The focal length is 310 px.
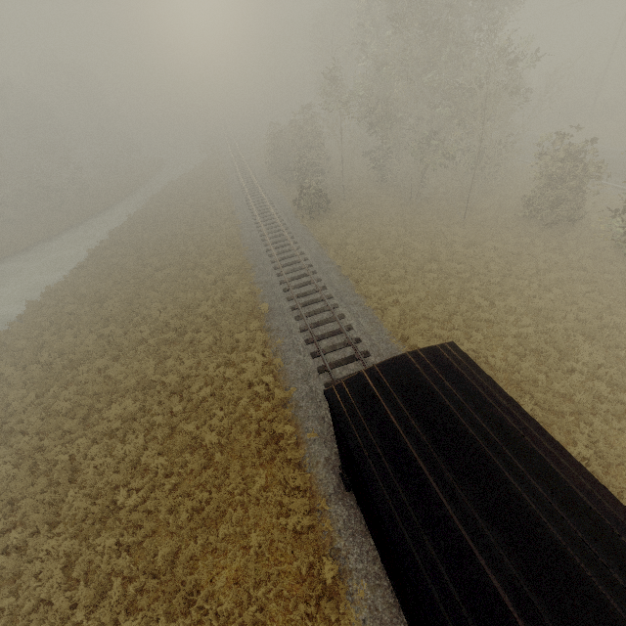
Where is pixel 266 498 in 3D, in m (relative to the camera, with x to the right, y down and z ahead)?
(-1.61, 6.42, 10.84)

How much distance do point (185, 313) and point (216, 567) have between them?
13.8 m

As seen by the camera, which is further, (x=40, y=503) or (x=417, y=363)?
(x=40, y=503)

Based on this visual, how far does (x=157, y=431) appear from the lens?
13375mm

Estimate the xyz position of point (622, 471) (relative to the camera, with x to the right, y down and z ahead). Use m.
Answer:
(9.71, 4.98, 9.81)

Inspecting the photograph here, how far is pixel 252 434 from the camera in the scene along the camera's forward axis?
1255 cm

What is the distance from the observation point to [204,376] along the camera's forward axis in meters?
15.8

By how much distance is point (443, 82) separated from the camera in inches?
832

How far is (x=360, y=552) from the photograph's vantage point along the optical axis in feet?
29.0

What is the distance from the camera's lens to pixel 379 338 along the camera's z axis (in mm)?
15117

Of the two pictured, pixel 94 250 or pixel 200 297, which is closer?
pixel 200 297

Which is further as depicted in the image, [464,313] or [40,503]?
[464,313]

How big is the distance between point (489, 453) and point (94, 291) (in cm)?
2730

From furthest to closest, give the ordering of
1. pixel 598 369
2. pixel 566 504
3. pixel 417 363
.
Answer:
pixel 598 369 → pixel 417 363 → pixel 566 504

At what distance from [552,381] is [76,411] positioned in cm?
2062

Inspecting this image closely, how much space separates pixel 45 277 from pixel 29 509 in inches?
980

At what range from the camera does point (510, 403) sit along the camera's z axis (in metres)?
6.28

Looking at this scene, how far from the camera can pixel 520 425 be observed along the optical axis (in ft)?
19.2

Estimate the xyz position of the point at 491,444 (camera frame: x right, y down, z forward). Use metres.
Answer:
(3.17, 2.33, 5.55)

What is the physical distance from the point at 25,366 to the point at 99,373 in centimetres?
540

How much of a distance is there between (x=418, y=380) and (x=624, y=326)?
13000mm

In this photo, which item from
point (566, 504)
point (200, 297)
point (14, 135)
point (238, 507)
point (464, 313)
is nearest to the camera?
point (566, 504)
